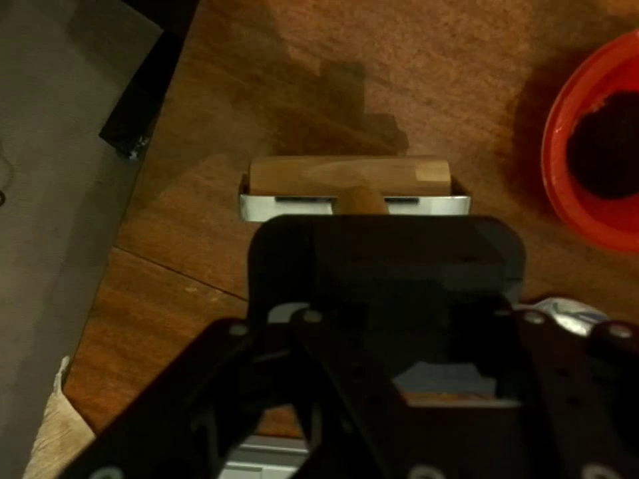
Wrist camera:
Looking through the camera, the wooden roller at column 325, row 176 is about 24.6cm away.
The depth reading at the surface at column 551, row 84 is 37.5cm.
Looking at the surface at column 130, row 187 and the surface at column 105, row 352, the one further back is the surface at column 130, row 187.
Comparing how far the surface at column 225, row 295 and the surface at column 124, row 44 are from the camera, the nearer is the surface at column 225, row 295.
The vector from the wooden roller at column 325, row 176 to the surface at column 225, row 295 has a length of 19.7cm.
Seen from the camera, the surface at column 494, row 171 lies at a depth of 38.9cm.
